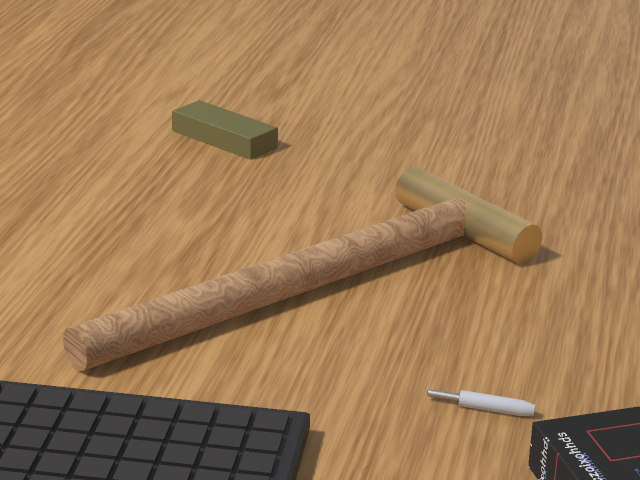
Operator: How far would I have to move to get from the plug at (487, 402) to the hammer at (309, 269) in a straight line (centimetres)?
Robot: 15.7
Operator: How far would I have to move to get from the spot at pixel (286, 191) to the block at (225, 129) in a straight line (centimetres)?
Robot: 8.3
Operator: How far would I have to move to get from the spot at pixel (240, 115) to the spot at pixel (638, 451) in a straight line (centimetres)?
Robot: 49.6
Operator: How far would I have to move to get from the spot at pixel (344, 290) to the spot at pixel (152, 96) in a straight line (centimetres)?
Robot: 34.5
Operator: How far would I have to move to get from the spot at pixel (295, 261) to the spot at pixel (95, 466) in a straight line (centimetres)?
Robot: 22.7
